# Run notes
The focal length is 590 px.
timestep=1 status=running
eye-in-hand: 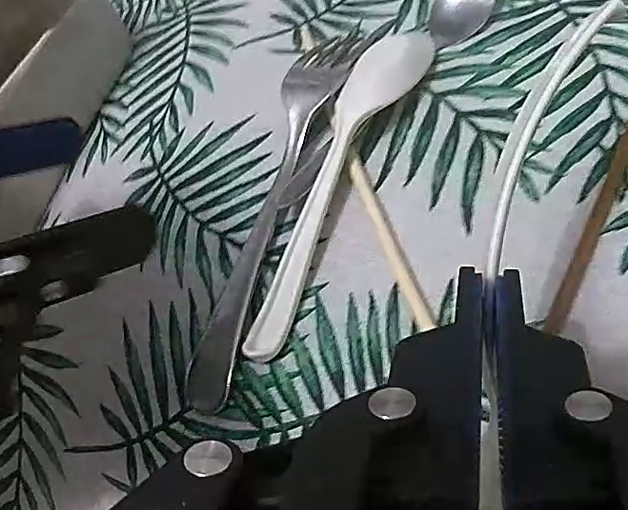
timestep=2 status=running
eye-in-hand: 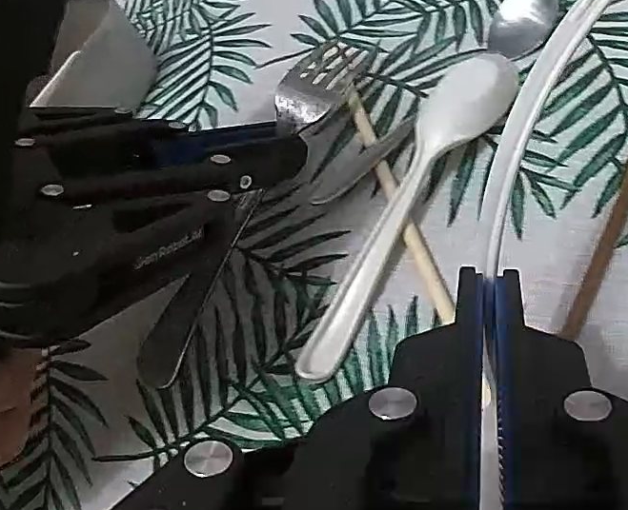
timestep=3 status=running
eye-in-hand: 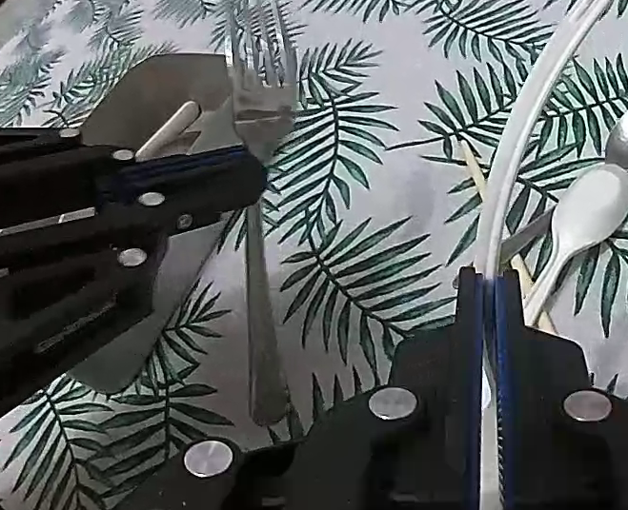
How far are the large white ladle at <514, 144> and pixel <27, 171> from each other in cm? 15.4
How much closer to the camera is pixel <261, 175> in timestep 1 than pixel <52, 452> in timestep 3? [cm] 5.9
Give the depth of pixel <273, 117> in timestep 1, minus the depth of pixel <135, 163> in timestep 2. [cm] 3.5
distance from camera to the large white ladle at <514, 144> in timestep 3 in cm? 12.1
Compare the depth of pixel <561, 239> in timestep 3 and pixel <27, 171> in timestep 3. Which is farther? pixel <561, 239> in timestep 3
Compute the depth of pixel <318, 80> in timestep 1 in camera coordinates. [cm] 24.0
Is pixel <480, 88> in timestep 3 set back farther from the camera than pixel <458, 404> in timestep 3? Yes.
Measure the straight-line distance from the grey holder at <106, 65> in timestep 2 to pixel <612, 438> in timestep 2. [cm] 30.4
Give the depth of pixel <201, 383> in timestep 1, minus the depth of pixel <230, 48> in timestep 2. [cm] -10.9
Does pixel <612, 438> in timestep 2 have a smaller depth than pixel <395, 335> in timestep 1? Yes.
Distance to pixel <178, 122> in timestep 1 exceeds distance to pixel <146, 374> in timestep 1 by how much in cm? 5.6
